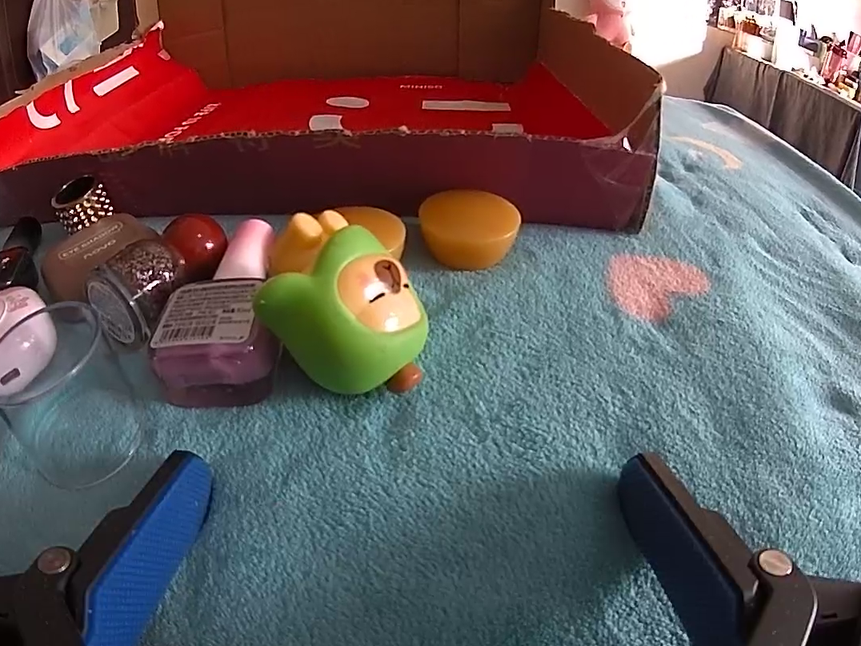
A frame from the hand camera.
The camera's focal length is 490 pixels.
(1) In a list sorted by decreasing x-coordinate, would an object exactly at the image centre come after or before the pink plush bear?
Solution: After
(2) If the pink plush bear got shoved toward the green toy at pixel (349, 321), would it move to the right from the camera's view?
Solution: No
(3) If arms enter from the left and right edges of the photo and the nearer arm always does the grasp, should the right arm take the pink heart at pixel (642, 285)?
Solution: Yes
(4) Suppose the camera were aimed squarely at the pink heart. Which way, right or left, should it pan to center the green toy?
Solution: Left
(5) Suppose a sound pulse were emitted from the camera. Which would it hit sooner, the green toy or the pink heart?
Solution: The green toy
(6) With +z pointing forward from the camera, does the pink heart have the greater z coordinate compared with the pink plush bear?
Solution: No
